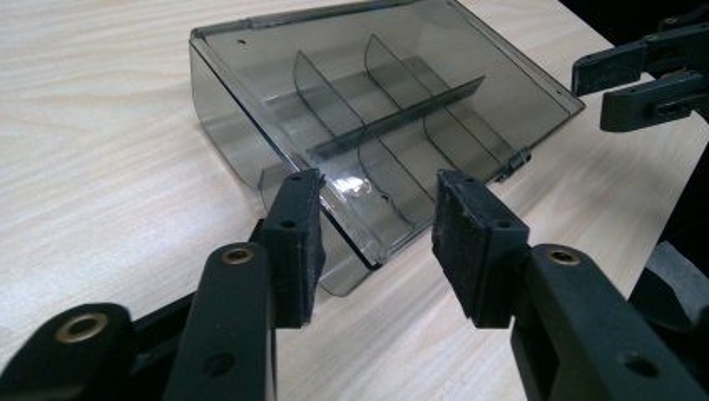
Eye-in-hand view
**Question:** how far away is point (385,376) from the camera in this shot
Answer in a sentence.
**Answer:** Point (385,376) sits 5.9 inches from the camera.

**Question:** Please verify whether the lens is less than 5.4 inches from point (234,248). Return a boolean.
**Answer:** true

**Question:** What's the depth to point (422,47)? Answer in a sentence.
**Answer:** In this image, the depth of point (422,47) is roughly 10.7 inches.

**Question:** Measure how far point (35,194) and point (234,248) are from each other. Answer in a sentence.
**Answer:** Measured point to point, point (35,194) and point (234,248) are 4.7 inches apart.

